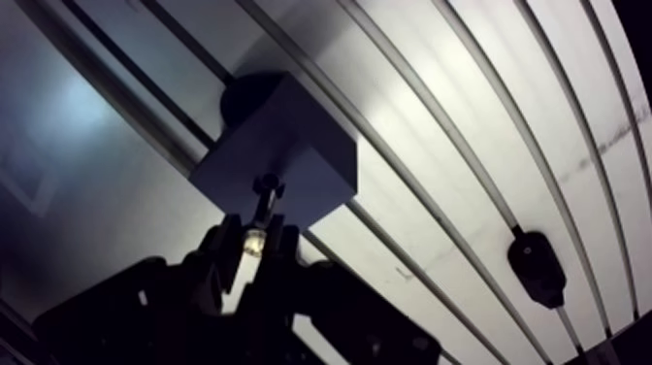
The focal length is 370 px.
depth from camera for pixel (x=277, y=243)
Maybe 0.146 m.
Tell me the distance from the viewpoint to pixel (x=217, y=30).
Maybe 0.235 m.
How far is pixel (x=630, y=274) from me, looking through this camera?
It's roughly 0.335 m from the lens.
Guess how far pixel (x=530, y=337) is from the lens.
Maybe 0.398 m.
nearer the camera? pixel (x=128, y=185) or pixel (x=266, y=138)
It's pixel (x=266, y=138).
